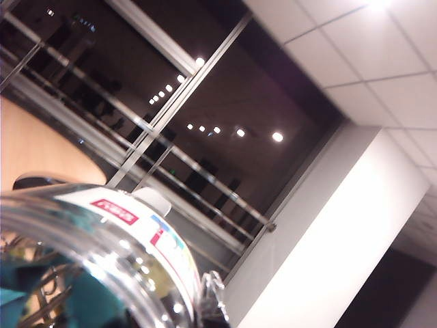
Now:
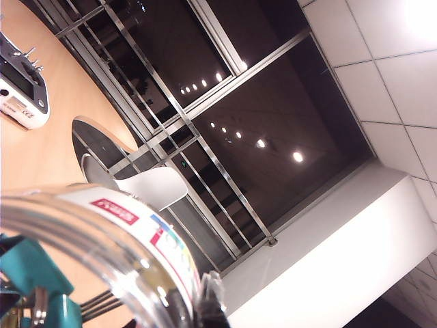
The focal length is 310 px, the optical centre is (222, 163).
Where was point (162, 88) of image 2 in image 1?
[121, 109]
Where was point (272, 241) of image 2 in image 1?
[271, 227]
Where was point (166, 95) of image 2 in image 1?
[127, 114]
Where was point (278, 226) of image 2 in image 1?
[273, 210]
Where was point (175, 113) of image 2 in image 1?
[142, 130]
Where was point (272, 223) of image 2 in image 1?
[267, 209]
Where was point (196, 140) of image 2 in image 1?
[169, 152]
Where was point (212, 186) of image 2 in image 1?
[201, 191]
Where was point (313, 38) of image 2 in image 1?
[257, 20]
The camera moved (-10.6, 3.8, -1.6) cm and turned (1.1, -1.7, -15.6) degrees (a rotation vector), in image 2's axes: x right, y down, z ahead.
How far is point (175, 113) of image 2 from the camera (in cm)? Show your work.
Same point in image 1: (142, 130)
Lens distortion: small
With the camera's turn undone = (142, 130) rotated by (-1.1, 1.7, 15.6) degrees = (163, 117)
Disparity in x = 163 − 175 = -12 px
Pixels from centre = 163 − 222 = -59 px
Depth = (focal length × move right − pixels from centre × move ahead) ÷ disparity = (310 × (-10.6) − (-59) × (-1.6)) ÷ (-12) = (-3286 − 94.4) ÷ (-12) = -3380.4 ÷ (-12) = 281.7 cm
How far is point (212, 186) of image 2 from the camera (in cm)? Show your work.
Same point in image 1: (201, 191)
Lens distortion: small
With the camera's turn undone = (201, 191) rotated by (-1.1, 1.7, 15.6) degrees = (203, 191)
Disparity in x = 203 − 212 = -9 px, too small to triangulate
Estimated depth ≈ 307.6 cm
